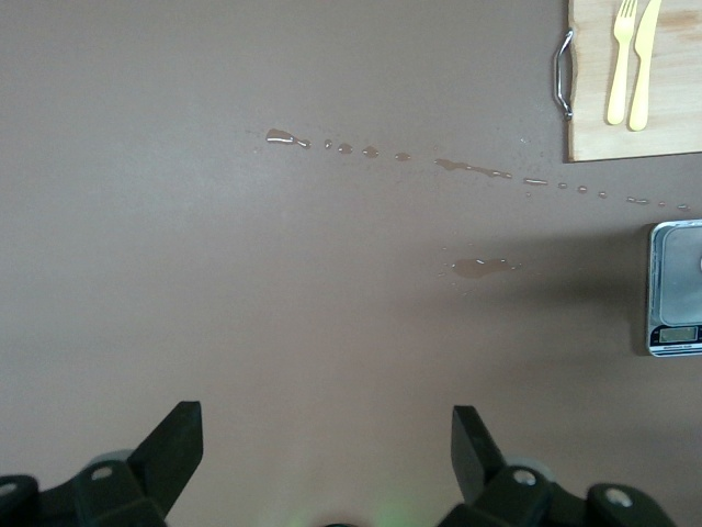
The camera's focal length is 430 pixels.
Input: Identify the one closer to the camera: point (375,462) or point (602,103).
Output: I'd say point (602,103).
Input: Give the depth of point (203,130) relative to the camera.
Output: Approximately 60.6 cm.
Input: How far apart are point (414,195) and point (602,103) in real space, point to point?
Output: I'd say 28.5 cm.
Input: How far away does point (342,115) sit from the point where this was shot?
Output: The camera is 60.1 cm from point (342,115).
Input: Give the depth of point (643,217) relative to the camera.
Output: 61.9 cm, roughly.
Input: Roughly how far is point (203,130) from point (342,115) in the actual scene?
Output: I get 20.1 cm.
